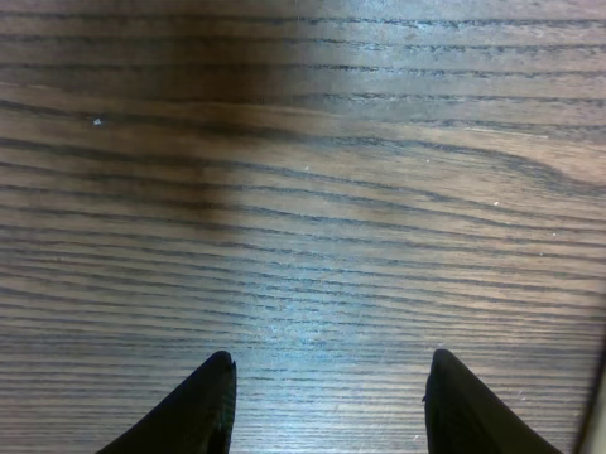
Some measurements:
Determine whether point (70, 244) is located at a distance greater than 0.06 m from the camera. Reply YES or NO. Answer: YES
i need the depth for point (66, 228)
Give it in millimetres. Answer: Looks like 115 mm.
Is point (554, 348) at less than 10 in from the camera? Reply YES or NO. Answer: YES
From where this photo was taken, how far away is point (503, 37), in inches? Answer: It's roughly 4 in from the lens.
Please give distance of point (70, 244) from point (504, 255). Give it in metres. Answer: 0.13 m
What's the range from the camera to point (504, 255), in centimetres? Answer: The depth is 12 cm.
